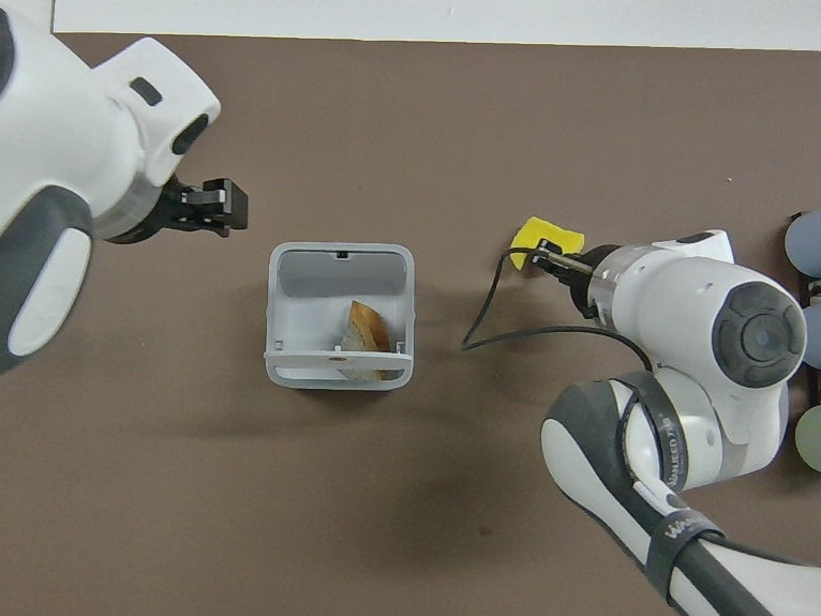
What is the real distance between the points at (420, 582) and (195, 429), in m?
0.315
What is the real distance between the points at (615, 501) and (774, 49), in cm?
71.9
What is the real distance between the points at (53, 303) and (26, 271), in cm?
3.7
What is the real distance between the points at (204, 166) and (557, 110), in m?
0.448
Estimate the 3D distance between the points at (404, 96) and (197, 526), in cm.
58.0
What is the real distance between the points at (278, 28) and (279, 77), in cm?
6.5
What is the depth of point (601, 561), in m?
0.850
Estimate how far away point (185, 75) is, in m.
0.462
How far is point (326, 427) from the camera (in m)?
0.861
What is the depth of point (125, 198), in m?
0.444
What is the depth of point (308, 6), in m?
0.937
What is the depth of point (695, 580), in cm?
45.8
